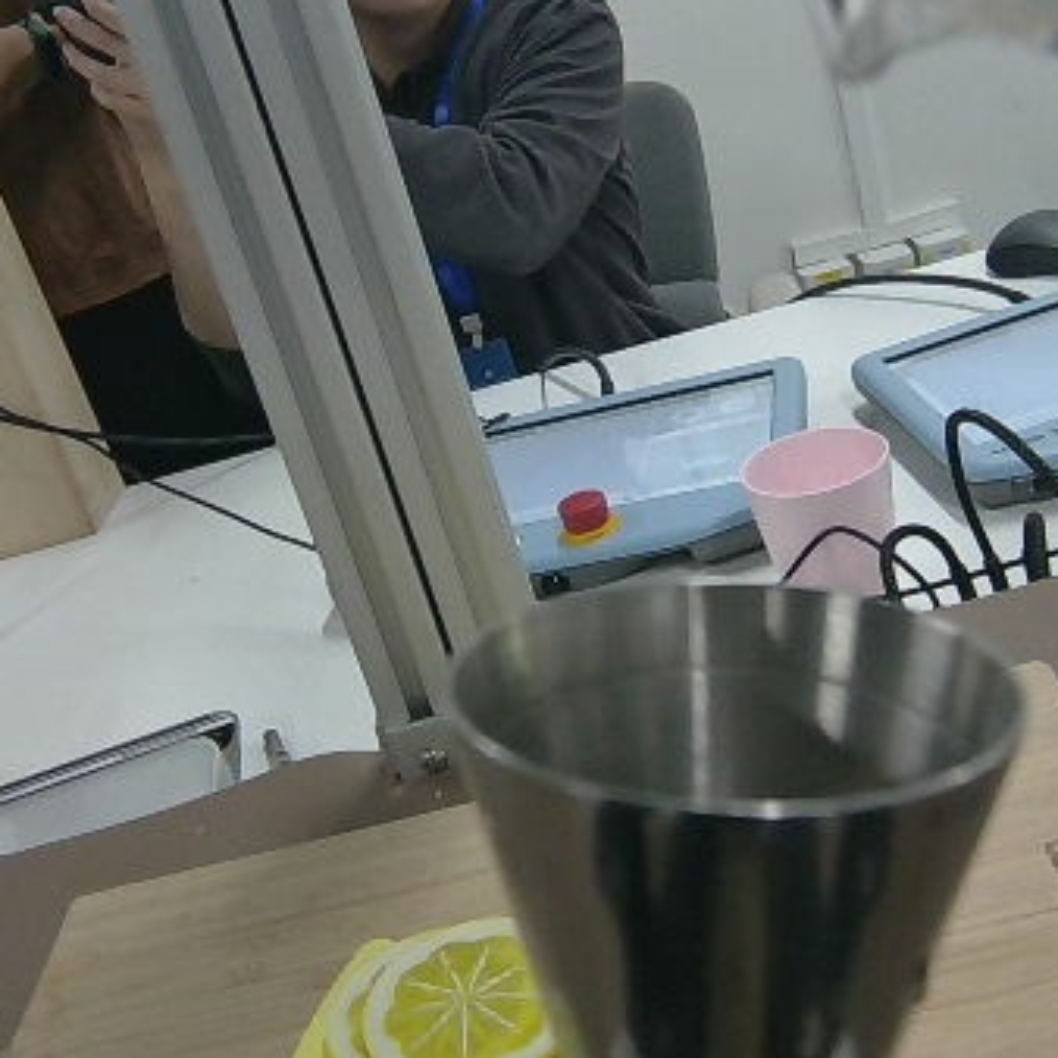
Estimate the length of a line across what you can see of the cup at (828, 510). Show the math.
True size ≈ 6.9 cm
Edge pixels: (752, 510), (893, 510)
Apparent size = 893 - 752 = 141 px
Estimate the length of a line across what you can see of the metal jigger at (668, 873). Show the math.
True size ≈ 3.3 cm
Edge pixels: (505, 873), (962, 873)
Apparent size = 962 - 505 = 457 px
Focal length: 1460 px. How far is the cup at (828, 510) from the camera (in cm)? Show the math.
Distance from the camera = focal length × true size / apparent size = 1460 × 6.9 / 141 = 71.4 cm
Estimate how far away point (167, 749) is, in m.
0.740
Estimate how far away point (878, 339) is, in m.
1.073
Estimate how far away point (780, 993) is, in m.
0.101
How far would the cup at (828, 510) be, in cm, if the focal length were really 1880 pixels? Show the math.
Distance from the camera = focal length × true size / apparent size = 1880 × 6.9 / 141 = 92.0 cm
